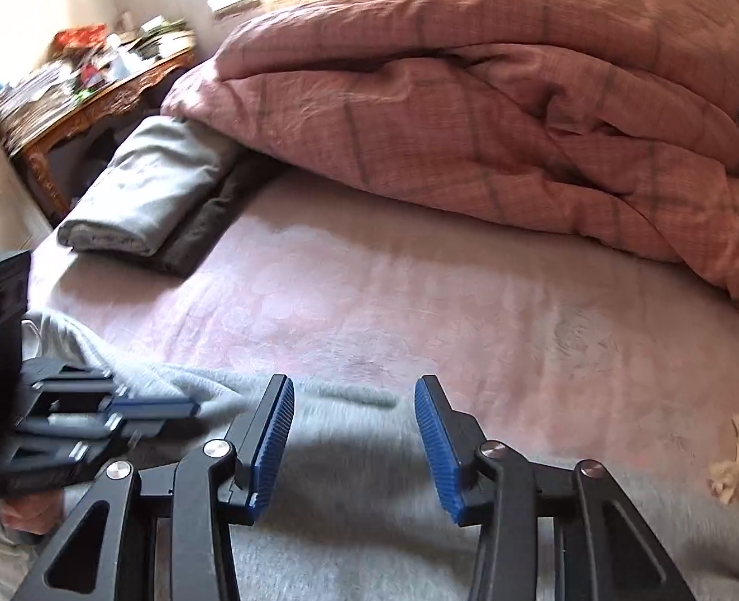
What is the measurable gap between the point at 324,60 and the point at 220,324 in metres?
0.29

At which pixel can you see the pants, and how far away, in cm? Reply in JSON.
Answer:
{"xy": [353, 550], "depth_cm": 12.9}

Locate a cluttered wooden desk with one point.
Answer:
(91,85)

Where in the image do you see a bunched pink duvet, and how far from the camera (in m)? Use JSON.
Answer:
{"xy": [493, 96], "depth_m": 0.250}

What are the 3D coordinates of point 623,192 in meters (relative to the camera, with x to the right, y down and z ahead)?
(0.225, -0.093, 0.230)

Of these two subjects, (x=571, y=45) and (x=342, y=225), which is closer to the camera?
(x=571, y=45)

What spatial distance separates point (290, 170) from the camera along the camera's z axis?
0.42m

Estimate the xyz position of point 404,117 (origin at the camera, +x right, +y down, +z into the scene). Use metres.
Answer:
(0.032, -0.161, 0.271)

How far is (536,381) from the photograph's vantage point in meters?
0.20

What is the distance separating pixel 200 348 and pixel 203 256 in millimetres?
126

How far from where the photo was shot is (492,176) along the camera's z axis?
27.6 cm

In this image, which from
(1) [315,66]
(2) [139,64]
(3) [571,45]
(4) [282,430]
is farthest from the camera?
(2) [139,64]

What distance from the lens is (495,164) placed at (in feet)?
0.91

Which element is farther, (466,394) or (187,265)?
(187,265)

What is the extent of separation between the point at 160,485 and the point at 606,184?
1.132 ft

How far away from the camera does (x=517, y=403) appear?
193mm

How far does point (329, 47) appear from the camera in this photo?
0.941ft

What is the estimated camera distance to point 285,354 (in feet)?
0.79

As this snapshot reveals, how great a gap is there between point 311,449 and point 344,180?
0.26m

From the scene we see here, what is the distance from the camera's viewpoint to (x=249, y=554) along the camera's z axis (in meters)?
0.13
